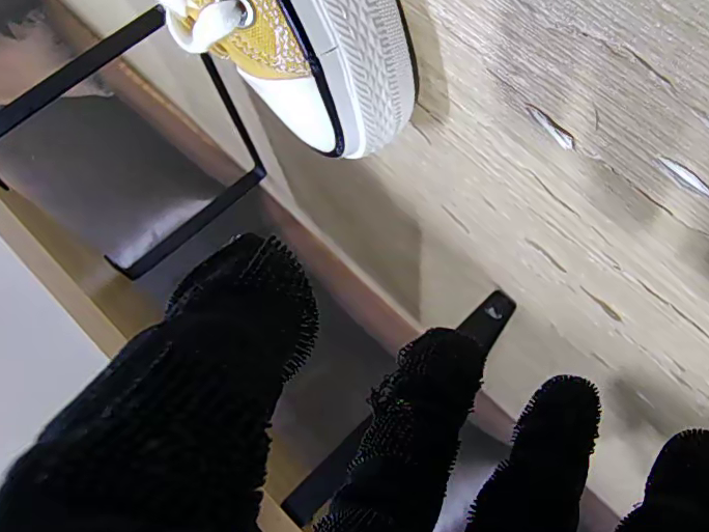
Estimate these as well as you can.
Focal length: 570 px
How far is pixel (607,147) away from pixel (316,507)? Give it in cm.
20.7 cm
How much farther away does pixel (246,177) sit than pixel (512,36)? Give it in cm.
41.2 cm
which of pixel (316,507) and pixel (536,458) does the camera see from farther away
pixel (316,507)
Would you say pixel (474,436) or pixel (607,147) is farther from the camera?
pixel (474,436)
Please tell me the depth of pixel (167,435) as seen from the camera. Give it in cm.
6.5 cm
